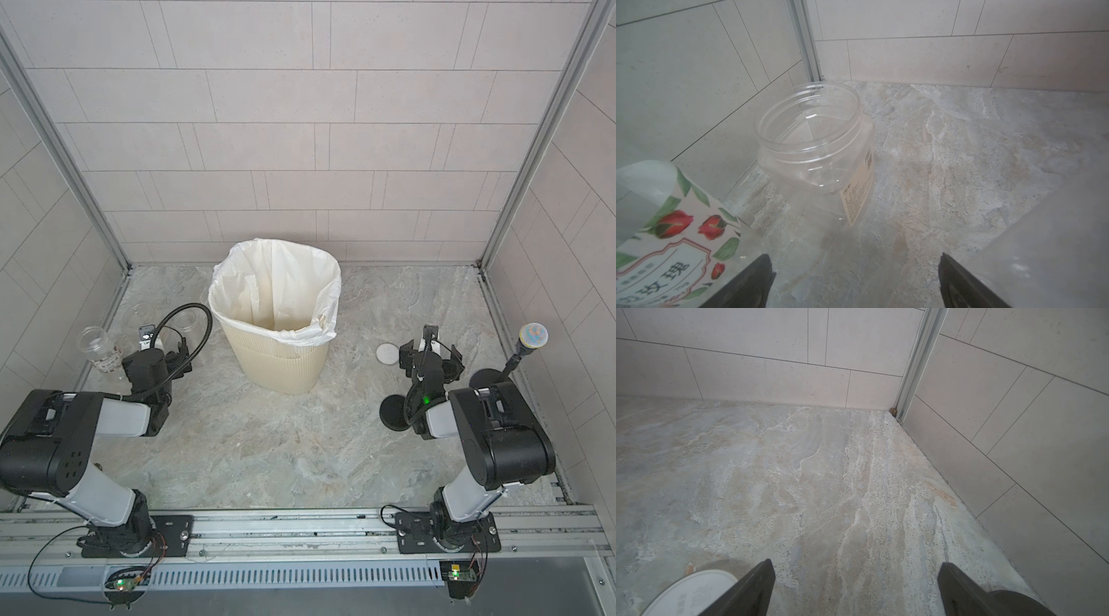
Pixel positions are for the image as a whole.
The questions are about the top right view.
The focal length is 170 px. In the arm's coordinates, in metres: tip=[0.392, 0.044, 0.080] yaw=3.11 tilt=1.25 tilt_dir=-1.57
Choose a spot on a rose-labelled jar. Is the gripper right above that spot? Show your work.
Rose-labelled jar: at (669, 235)
Going straight down, the gripper lands at: (864, 287)
Gap right in the picture ≈ -0.094 m
Gap up in the picture ≈ 0.007 m
Picture right, in the arm's axes = (cos(yaw), sin(yaw)) = (cos(3.11), sin(3.11)) = (-1.000, 0.032)
Picture up, in the arm's axes = (-sin(yaw), cos(yaw)) = (-0.032, -1.000)
Move = gap right · picture right + gap up · picture up = -0.094 · (-1.000, 0.032) + 0.007 · (-0.032, -1.000) = (0.094, -0.010) m
Goal = tip + move = (0.392, 0.044) + (0.094, -0.010) = (0.486, 0.034) m
Length of the move = √(0.094² + (-0.010)²) = 0.095 m
Lined up (within 0.02 m)? 0.095 ≥ 0.02, so no
